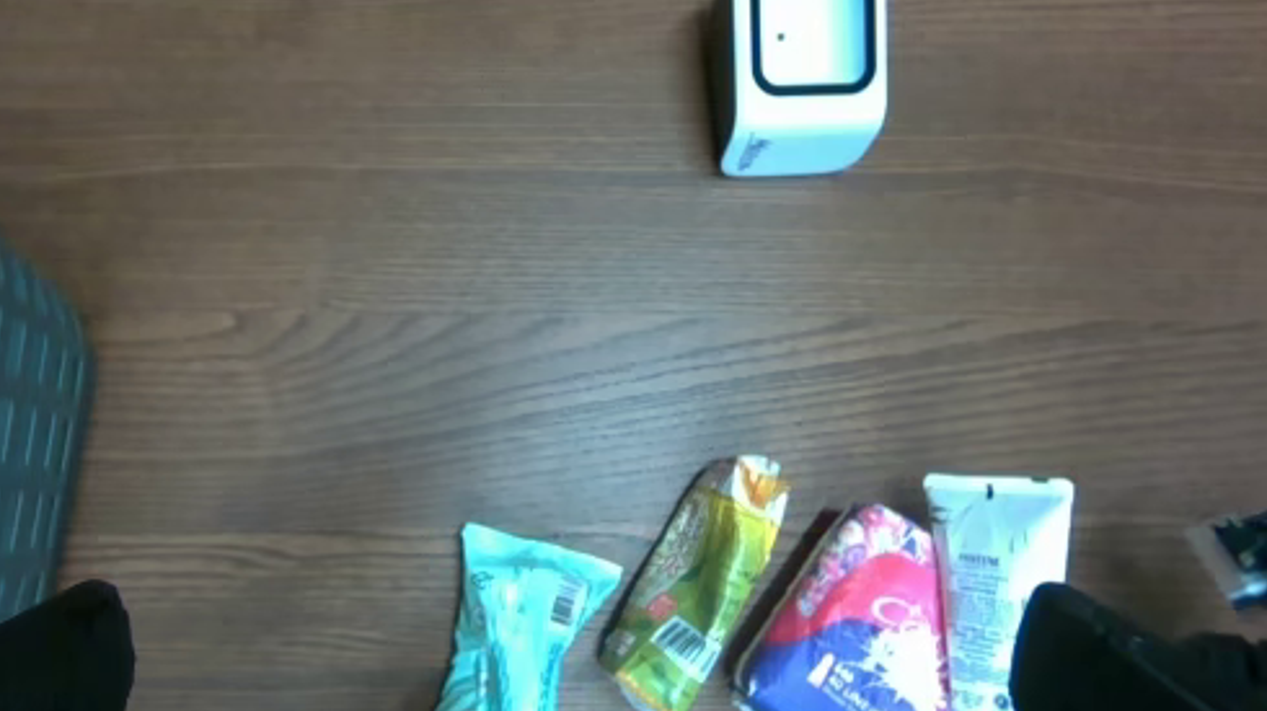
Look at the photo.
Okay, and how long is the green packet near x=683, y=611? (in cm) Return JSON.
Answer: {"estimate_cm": 13.7}
